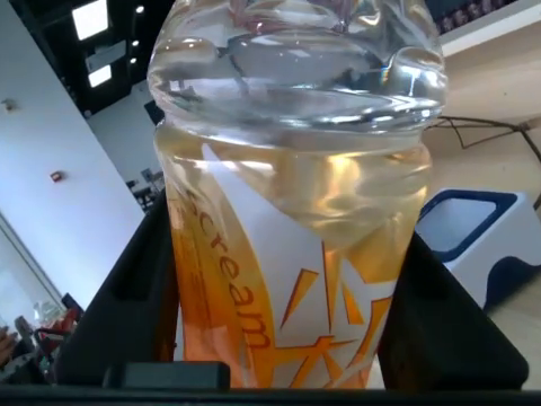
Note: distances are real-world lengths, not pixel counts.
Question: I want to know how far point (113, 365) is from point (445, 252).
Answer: Best guess: 31.0 cm.

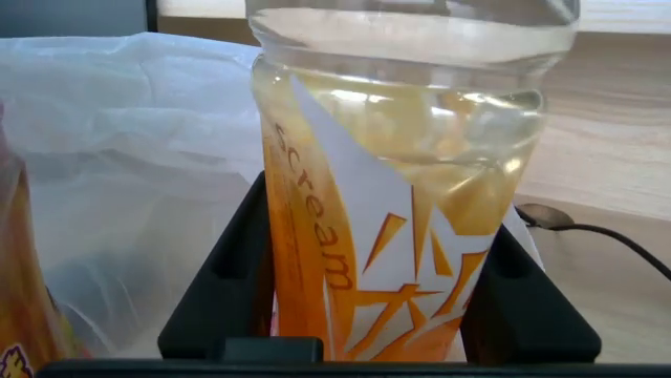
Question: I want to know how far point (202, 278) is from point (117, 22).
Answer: Best guess: 30.3 cm.

